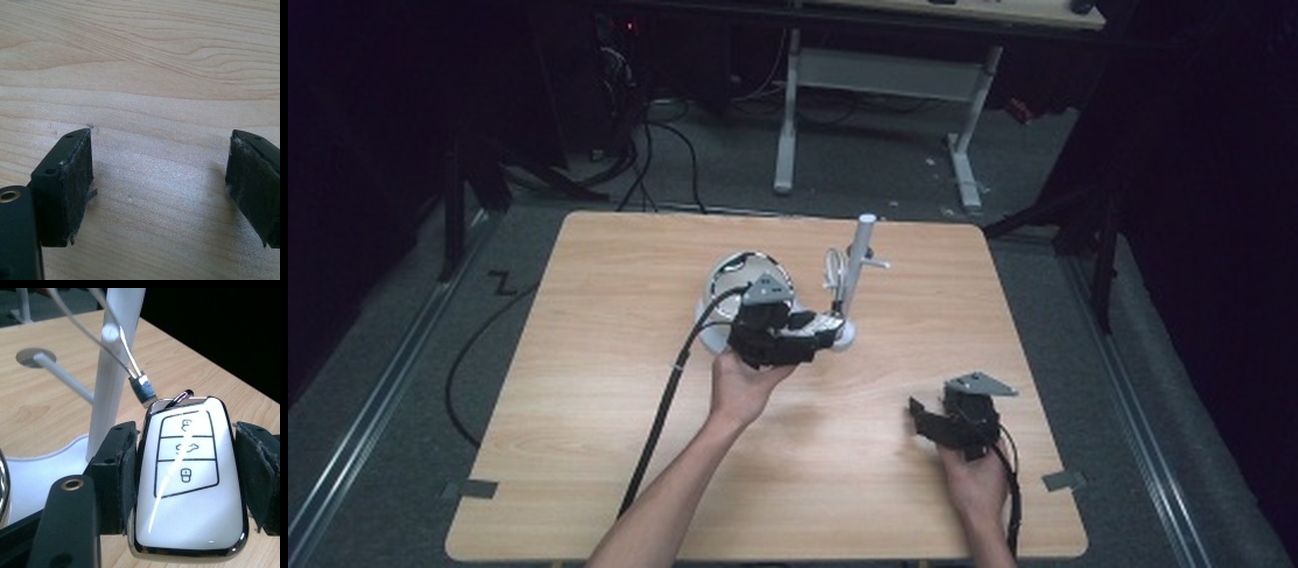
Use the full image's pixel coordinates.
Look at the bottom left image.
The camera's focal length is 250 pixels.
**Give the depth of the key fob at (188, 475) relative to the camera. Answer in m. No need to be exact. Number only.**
0.09

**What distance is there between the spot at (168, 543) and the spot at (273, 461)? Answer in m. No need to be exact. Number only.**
0.04

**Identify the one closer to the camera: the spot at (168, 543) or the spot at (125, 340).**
spot at (168, 543)

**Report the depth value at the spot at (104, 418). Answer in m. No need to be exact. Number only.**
0.20

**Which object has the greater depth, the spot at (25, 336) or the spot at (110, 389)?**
spot at (25, 336)

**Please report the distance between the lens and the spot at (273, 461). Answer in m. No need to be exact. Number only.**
0.07

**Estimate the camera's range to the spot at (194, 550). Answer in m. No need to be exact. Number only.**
0.07

